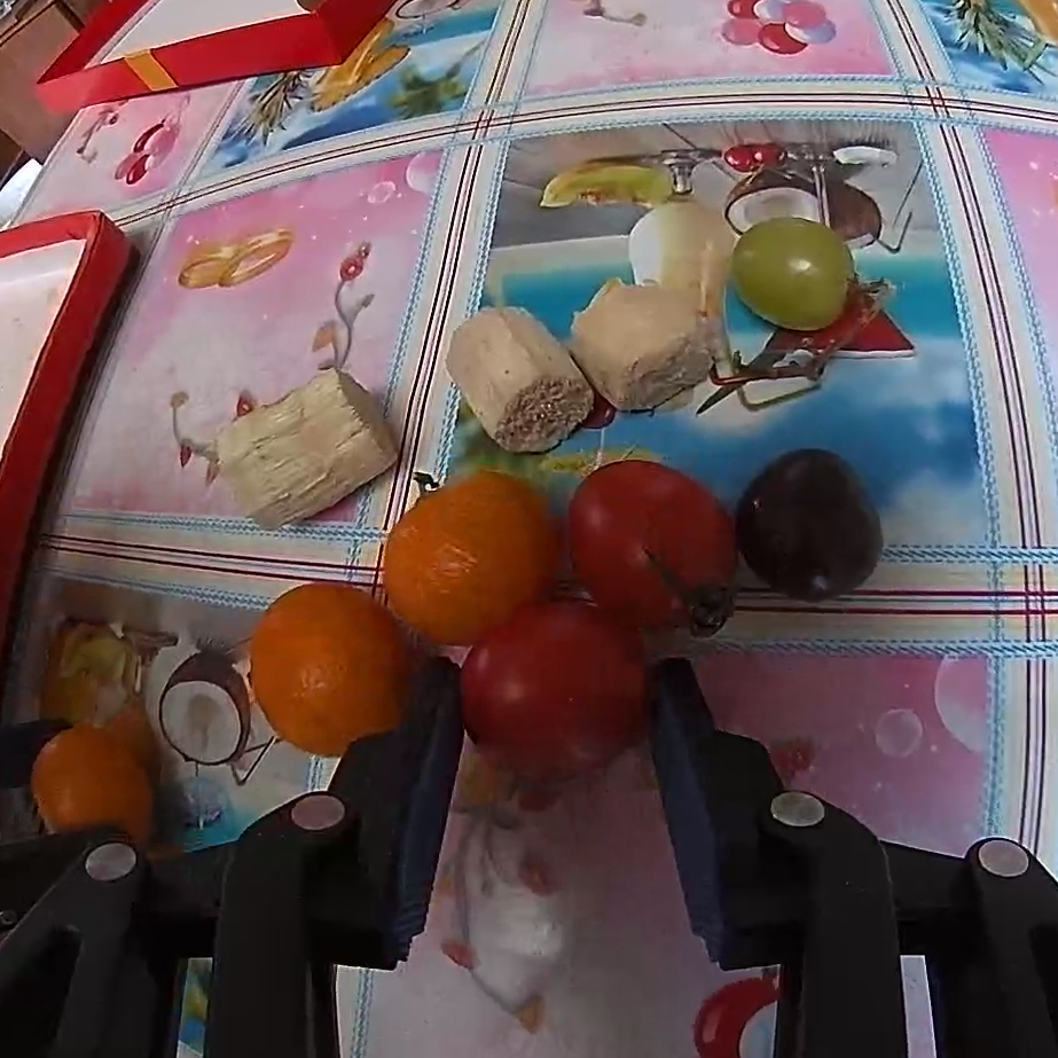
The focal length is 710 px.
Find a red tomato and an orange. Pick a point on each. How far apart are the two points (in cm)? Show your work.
Red tomato: at (649, 538), depth ≈ 11.7 cm
Orange: at (471, 554), depth ≈ 12.4 cm
Gap across the image ≈ 3.1 cm
Depth gap = 12.4 - 11.7 = 0.7 cm
Straight-line distance = sqrt(gap across the image^2 + depth gap^2) = sqrt(3.1^2 + 0.7^2) = 3.2 cm
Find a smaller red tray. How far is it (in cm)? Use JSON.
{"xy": [292, 41], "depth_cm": 24.5}
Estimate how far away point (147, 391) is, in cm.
21.0
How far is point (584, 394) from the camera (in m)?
0.149
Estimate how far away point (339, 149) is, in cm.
22.6
